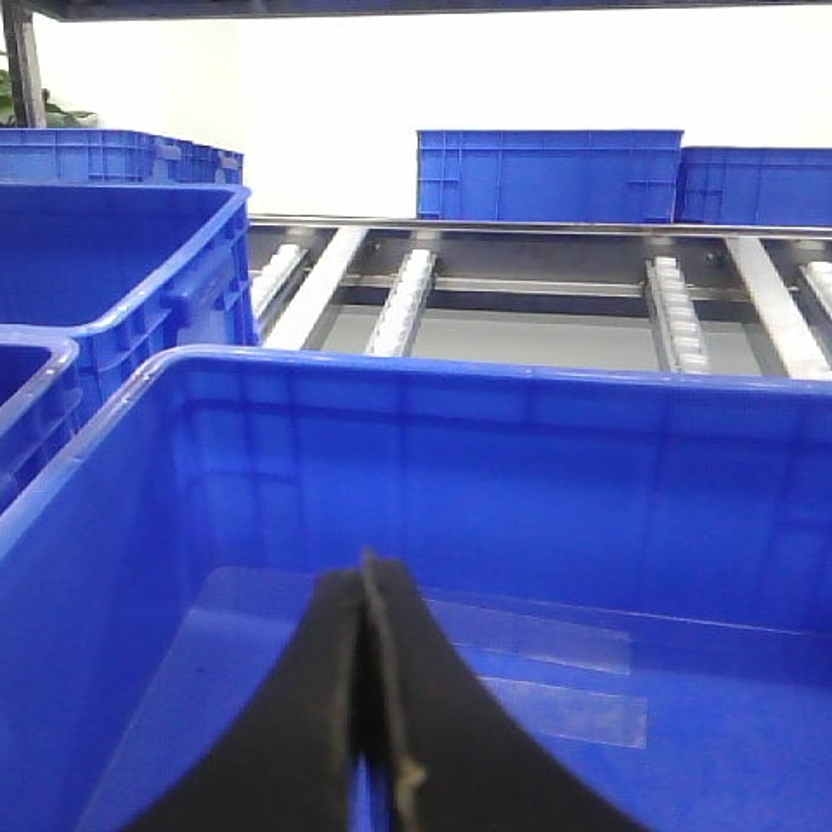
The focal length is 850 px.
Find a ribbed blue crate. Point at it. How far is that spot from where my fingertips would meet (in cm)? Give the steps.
Where the fingertips would meet: pixel (368, 630), depth ≈ 11.7 cm
Ribbed blue crate: pixel (477, 174), depth ≈ 149.5 cm
Forward = object depth - fingertip depth = 149.5 - 11.7 = 137.8 cm
Right of the fingertips ≈ 22.6 cm
Down from the fingertips ≈ -42.0 cm
Total distance = √(forward² + right² + down²) = √(137.8² + 22.6² + (-42.0)²) = 145.8 cm
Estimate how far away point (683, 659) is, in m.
0.491
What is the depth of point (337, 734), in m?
0.075
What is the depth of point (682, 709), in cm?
46.2
